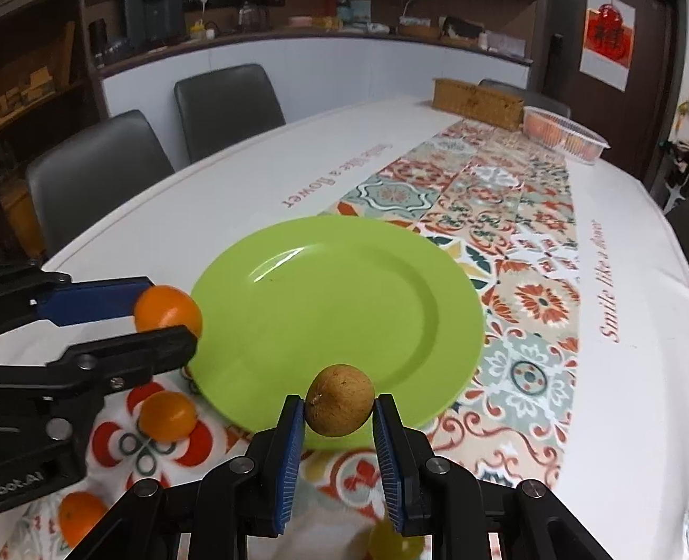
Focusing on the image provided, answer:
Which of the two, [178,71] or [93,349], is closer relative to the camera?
[93,349]

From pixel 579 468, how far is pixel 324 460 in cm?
17.4

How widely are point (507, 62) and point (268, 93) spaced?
4.205 feet

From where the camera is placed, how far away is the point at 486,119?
2.526 feet

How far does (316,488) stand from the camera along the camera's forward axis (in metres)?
0.152

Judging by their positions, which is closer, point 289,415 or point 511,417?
point 289,415

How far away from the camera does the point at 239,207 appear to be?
377 millimetres

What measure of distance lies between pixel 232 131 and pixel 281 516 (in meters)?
1.100

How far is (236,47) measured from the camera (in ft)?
2.972

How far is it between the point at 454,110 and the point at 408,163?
1.640 feet

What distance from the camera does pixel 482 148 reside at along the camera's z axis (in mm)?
586

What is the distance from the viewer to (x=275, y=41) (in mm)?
1030

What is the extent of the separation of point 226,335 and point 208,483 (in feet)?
0.535

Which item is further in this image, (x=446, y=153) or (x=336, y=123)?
(x=336, y=123)

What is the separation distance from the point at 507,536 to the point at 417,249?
9.66 inches

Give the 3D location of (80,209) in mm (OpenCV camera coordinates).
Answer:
(-644, -198, 593)

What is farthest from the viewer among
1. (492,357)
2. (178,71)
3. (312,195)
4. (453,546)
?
(178,71)

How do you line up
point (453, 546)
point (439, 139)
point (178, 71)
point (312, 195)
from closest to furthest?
1. point (453, 546)
2. point (312, 195)
3. point (439, 139)
4. point (178, 71)

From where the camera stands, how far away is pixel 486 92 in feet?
2.392

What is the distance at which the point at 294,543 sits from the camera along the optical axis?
12.7 cm

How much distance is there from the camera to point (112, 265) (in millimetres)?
302

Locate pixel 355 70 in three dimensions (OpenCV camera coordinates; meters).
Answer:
(0.061, -1.154, 1.514)

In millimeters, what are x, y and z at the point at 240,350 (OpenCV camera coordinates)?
(-72, 47, 212)
